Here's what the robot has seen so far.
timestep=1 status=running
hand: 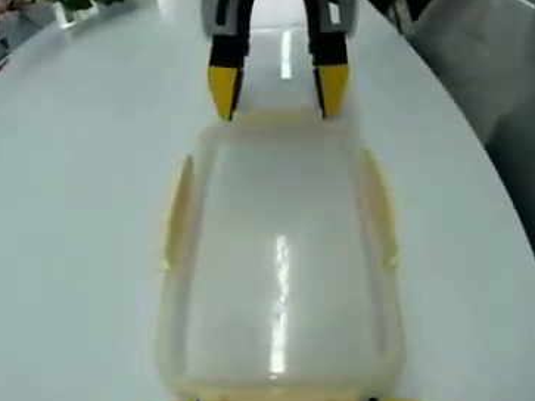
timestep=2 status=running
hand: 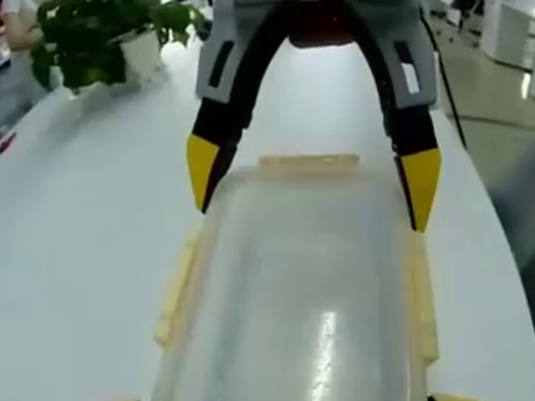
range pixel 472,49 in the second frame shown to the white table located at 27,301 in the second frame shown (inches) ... 165
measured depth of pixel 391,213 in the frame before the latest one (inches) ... 7
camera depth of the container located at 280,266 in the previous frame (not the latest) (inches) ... 6
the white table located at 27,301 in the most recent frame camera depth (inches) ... 10
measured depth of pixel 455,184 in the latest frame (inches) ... 10
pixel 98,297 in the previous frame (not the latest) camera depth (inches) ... 6
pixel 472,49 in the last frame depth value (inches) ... 111
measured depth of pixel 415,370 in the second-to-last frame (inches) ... 5
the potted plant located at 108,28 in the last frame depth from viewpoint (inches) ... 18
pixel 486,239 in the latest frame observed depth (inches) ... 8
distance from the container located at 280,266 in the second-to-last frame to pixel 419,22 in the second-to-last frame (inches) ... 16
